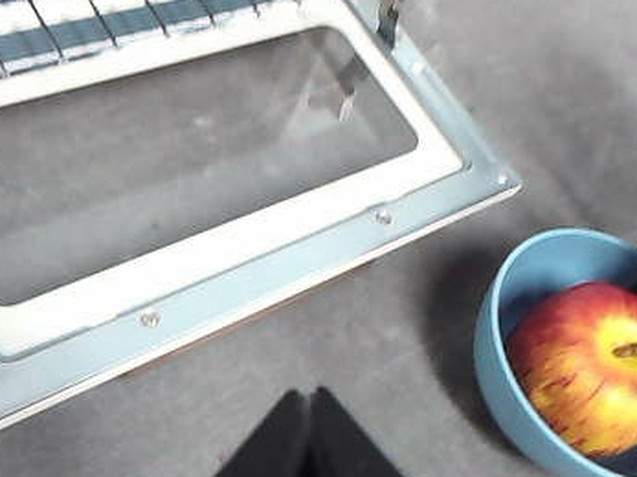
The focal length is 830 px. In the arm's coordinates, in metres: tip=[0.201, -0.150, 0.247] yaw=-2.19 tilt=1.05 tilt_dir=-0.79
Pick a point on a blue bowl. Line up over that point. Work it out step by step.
Blue bowl: at (500, 358)
Where the gripper would land: below the image
Offset right in the image: about 0.130 m
Offset up in the image: about 0.114 m
Image right, in the arm's axes = (cos(yaw), sin(yaw)) = (cos(-2.19), sin(-2.19)) = (-0.580, -0.814)
Image up, in the arm's axes = (-sin(yaw), cos(yaw)) = (0.814, -0.580)
Move = offset right * image right + offset up * image up = 0.130 * (-0.580, -0.814) + 0.114 * (0.814, -0.580) = (0.017, -0.172) m
New position = tip + move = (0.201, -0.150) + (0.017, -0.172) = (0.218, -0.322) m
Distance to move = sqrt(0.017^2 + (-0.172)^2) = 0.173 m
Already lined up (within 0.02 m)? 0.173 >= 0.02, so no
